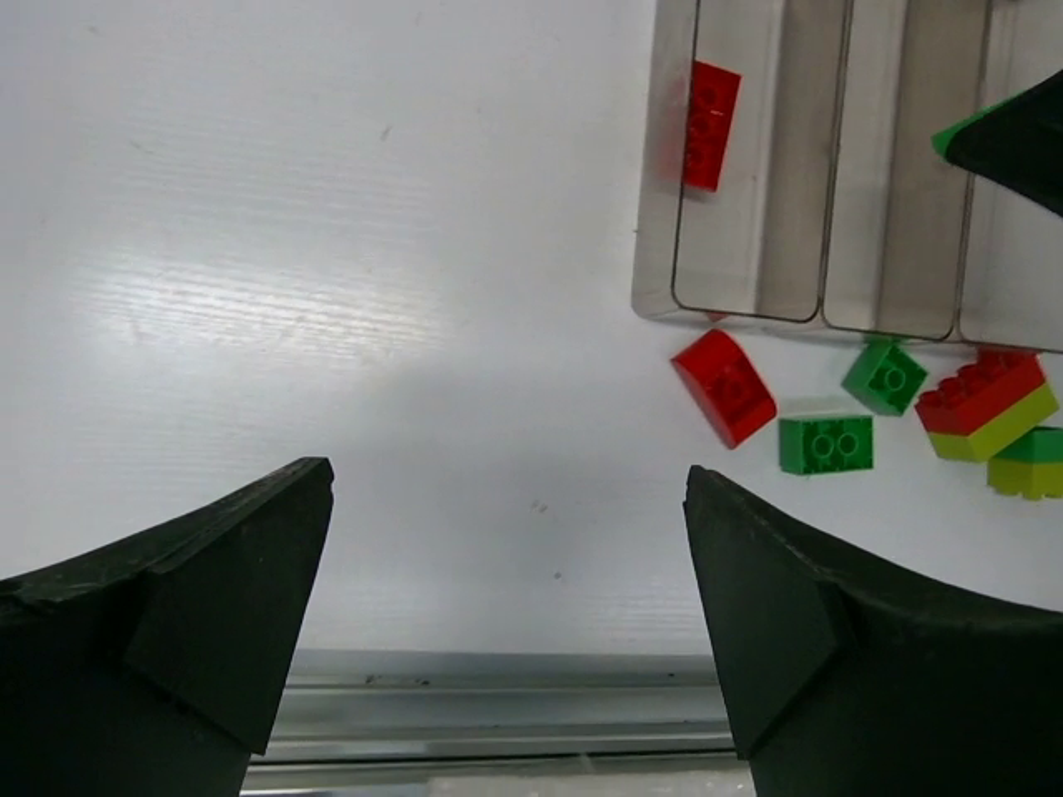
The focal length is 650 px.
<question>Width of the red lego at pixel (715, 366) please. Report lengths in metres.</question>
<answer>0.035 m</answer>
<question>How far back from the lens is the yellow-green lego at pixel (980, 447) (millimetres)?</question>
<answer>374 mm</answer>
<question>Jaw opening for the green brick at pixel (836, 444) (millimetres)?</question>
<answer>32 mm</answer>
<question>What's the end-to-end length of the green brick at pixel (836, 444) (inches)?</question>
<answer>2.1 in</answer>
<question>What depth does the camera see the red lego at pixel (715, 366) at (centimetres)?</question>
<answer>35.0 cm</answer>
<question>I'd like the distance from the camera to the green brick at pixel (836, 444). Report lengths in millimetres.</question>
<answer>367 mm</answer>
